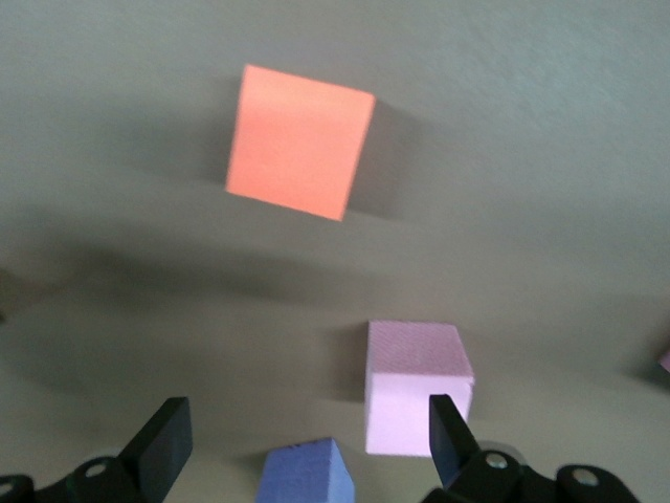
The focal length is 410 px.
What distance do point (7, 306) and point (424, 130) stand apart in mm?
328

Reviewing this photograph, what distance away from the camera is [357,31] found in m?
0.225

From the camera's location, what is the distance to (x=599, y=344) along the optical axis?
0.284m

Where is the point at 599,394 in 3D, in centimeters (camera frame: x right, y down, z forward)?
(19.5, 10.5, 29.9)

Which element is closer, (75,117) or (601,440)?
(75,117)

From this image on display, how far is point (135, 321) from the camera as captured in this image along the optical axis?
301 mm

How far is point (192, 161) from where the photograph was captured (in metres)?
0.256

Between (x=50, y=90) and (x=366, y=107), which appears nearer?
(x=366, y=107)

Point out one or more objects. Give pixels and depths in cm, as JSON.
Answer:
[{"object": "purple block", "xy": [403, 409], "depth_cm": 24.1}, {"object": "orange block", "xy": [298, 140], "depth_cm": 19.1}]

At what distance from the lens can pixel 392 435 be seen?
0.817 ft

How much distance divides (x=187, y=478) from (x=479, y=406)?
0.848 feet

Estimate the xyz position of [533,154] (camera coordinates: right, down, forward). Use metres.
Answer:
(0.118, -0.059, 0.242)

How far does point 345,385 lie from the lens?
0.309 m

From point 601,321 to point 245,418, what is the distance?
0.276m

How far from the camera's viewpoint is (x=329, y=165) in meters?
0.194

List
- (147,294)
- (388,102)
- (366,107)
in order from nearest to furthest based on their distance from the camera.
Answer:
(366,107) < (388,102) < (147,294)

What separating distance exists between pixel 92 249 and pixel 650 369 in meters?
0.406

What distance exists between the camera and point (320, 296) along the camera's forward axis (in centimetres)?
28.4
